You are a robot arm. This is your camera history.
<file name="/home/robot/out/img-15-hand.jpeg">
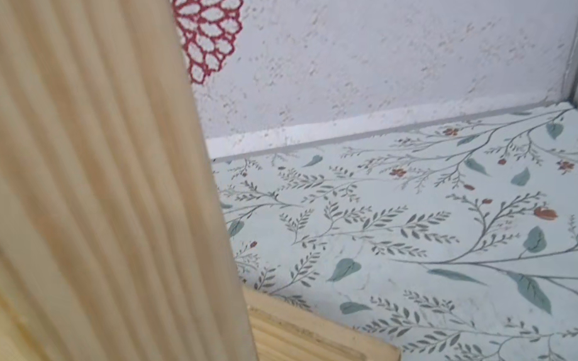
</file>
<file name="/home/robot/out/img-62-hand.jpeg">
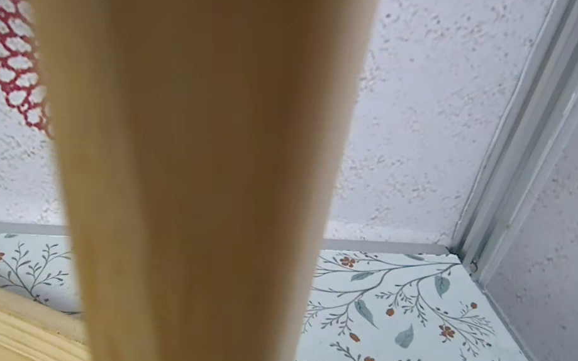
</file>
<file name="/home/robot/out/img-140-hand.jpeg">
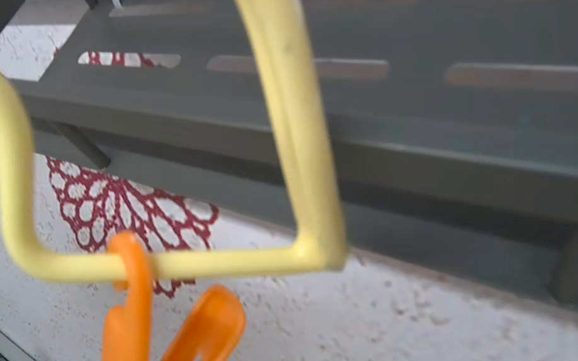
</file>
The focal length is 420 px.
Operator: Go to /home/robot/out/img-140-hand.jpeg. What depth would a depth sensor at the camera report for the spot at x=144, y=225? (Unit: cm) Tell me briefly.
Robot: That's 33.0 centimetres.
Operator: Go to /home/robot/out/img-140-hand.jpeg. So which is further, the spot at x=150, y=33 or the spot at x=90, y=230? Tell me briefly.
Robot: Looks like the spot at x=90, y=230.
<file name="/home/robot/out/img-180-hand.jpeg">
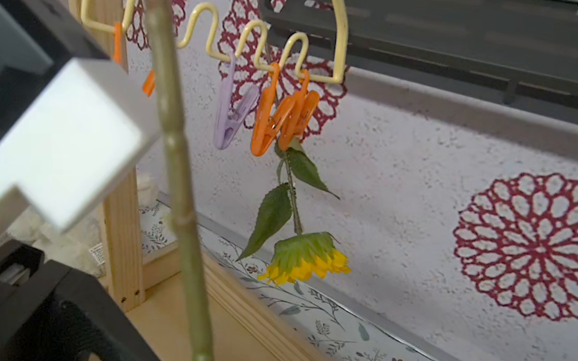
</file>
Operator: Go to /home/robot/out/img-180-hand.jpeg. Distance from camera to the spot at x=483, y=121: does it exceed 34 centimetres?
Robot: Yes.
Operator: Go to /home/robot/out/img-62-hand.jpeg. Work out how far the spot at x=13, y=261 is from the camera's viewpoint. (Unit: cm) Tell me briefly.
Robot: The spot at x=13, y=261 sits about 38.2 centimetres away.
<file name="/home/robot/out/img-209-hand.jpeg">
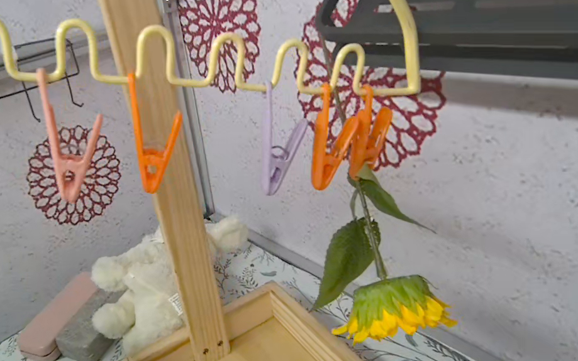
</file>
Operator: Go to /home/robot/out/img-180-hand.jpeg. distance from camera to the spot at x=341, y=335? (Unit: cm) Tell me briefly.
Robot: Roughly 59.5 centimetres.
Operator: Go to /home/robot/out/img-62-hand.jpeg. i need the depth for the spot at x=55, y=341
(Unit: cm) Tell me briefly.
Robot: Around 27.8 centimetres.
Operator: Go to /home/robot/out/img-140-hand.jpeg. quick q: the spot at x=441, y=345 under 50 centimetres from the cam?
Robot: Yes.
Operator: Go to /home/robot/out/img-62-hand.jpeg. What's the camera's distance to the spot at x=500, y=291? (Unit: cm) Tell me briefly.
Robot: Somewhere near 52.3 centimetres.
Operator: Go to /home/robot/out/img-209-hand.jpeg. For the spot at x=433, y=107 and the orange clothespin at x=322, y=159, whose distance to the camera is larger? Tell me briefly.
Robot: The spot at x=433, y=107 sits farther back.
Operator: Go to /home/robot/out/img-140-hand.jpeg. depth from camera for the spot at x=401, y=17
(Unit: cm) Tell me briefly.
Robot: Close to 15.8 centimetres.
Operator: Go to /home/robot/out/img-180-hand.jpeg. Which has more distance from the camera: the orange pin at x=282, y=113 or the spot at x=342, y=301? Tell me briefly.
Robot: Farther: the spot at x=342, y=301
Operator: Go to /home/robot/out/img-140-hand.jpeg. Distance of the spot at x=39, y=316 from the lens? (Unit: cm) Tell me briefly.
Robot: The depth is 47.3 centimetres.
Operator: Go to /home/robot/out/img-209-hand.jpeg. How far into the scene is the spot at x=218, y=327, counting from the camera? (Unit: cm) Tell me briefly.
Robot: About 51.9 centimetres.
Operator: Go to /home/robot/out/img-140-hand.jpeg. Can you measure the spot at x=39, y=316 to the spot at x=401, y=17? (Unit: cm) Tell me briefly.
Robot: I'd say 51.7 centimetres.
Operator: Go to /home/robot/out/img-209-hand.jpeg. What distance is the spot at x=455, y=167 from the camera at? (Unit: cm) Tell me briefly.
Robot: Somewhere near 52.2 centimetres.
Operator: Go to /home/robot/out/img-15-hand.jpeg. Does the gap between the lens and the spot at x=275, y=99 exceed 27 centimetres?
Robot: Yes.
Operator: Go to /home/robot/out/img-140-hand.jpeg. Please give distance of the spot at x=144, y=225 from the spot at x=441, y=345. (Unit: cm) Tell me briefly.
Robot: About 22.4 centimetres apart.
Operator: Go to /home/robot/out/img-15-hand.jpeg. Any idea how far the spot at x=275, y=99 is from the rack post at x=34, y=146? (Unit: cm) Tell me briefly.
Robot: The distance is about 52.7 centimetres.
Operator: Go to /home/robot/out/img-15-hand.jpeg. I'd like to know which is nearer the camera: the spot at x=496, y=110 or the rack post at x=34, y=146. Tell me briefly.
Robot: I'd say the rack post at x=34, y=146.
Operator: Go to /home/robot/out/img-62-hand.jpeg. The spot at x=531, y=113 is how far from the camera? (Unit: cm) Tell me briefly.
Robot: 46.9 centimetres or so.
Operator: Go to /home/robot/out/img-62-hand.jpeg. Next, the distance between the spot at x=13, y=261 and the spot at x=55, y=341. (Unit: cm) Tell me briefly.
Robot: Just about 15.5 centimetres.
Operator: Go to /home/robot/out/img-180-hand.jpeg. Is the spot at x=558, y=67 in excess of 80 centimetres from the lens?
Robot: No.
